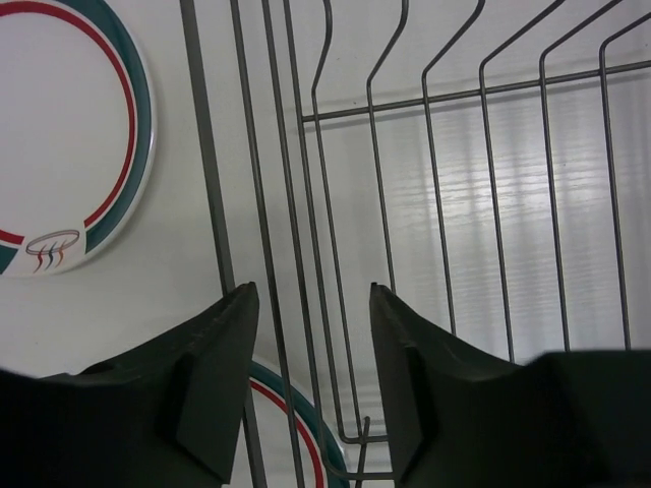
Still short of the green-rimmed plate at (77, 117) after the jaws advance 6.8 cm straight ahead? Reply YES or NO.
YES.
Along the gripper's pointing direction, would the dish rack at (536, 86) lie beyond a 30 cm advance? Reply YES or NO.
NO.
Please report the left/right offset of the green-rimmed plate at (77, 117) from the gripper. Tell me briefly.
Approximately 15.9 cm to the left.
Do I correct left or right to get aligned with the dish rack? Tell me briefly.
Should be right.
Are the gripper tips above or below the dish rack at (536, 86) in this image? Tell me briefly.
In the image, the gripper tips are below the dish rack at (536, 86).
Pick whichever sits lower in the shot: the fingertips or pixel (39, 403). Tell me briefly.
In the shot, pixel (39, 403) appears lower than the fingertips.
